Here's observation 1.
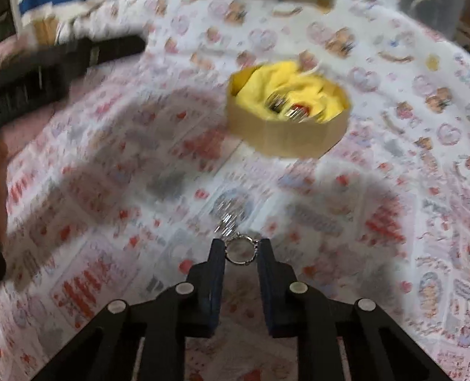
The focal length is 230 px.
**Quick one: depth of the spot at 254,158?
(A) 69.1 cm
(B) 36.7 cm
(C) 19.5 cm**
(C) 19.5 cm

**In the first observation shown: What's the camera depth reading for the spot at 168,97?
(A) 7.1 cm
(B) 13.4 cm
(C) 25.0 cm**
(C) 25.0 cm

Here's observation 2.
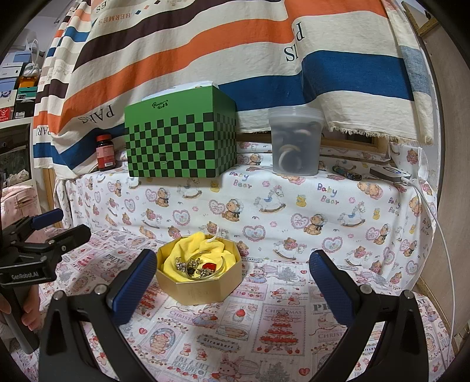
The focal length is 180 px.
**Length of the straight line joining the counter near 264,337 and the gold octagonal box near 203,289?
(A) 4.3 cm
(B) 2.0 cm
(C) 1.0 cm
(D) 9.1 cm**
(D) 9.1 cm

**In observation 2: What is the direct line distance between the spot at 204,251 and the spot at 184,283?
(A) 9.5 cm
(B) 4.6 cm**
(A) 9.5 cm

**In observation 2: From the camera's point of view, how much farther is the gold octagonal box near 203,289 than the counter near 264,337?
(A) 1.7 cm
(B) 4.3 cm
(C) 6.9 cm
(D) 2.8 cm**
(B) 4.3 cm

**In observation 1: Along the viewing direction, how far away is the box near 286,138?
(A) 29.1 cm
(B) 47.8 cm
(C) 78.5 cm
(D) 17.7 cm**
(D) 17.7 cm

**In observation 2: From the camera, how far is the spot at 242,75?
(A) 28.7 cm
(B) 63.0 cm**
(A) 28.7 cm

